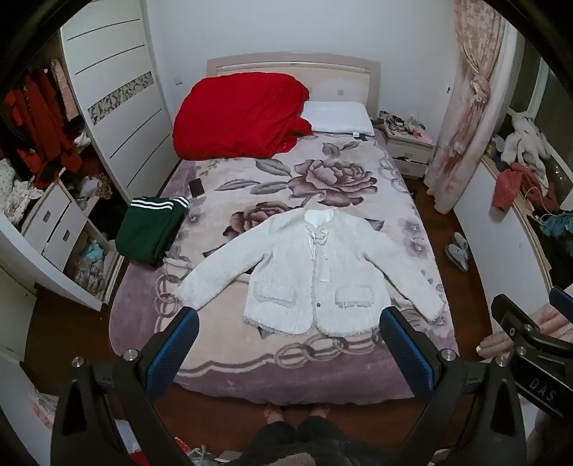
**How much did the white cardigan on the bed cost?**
I can't tell the cardigan's price from a photo.

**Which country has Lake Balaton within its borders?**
Lake Balaton is in Hungary.

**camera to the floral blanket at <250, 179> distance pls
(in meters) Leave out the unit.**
1.14

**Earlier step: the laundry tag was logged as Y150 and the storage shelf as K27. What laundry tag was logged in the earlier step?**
It was Y150.

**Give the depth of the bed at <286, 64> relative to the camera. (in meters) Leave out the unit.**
1.31

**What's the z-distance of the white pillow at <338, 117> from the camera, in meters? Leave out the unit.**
1.42

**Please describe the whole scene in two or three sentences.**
This is a bedroom seen from above, with a large bed covered by a flowered spread and a white cardigan laid out on it. A bulky red item and a white pillow are near the headboard, and a dark green folded item lies at the left edge. There is an open wardrobe on the left, a nightstand and curtains on the right, and black robotic gripper parts in the foreground.

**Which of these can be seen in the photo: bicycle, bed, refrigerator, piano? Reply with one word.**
Bed

